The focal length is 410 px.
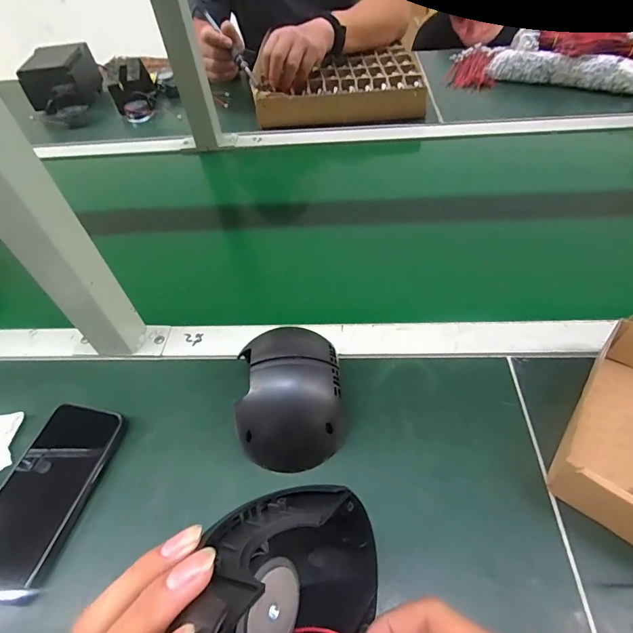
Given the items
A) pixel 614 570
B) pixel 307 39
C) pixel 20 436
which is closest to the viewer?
pixel 614 570

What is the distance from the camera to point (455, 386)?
1.230ft

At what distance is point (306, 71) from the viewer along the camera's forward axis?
2.321 ft

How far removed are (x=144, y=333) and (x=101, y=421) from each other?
110 mm

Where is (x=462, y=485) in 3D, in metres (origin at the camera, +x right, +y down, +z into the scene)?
(0.113, 0.131, 0.314)

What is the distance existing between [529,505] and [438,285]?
0.644m

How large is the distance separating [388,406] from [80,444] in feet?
0.897

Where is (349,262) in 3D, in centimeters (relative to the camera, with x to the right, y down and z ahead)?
(7.4, -12.2, 91.8)

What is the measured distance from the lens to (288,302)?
91.8cm

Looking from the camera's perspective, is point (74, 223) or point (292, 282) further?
point (292, 282)

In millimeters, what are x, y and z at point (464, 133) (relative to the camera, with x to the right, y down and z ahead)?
(265, -328, 726)

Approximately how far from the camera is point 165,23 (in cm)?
56.8

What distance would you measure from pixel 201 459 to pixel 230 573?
200 millimetres

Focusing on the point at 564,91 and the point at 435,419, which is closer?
the point at 435,419

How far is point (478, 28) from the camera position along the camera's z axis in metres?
1.214

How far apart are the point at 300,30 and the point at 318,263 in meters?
0.428

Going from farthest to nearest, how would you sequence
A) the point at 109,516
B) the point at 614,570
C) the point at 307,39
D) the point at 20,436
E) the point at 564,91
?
the point at 564,91
the point at 307,39
the point at 20,436
the point at 109,516
the point at 614,570

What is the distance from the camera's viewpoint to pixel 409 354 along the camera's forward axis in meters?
0.406

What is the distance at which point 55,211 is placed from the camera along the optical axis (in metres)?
0.321

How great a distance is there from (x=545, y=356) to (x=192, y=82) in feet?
2.066

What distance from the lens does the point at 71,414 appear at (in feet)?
1.238

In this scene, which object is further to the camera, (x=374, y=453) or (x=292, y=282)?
(x=292, y=282)

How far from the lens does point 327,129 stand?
0.732 meters
